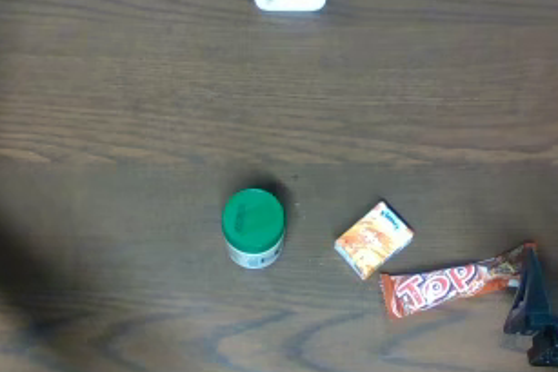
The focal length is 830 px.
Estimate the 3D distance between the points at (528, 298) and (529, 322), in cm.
2.1
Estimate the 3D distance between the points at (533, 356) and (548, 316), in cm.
5.5
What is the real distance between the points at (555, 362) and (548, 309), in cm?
6.4
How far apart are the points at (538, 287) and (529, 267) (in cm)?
3.2
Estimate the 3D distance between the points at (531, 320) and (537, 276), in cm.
4.8
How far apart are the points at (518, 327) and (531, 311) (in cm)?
2.5
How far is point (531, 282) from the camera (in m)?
0.72
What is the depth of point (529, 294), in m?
0.71
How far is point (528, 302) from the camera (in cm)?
70.5
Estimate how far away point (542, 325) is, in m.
0.71
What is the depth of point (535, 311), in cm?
69.8
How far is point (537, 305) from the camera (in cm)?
70.1
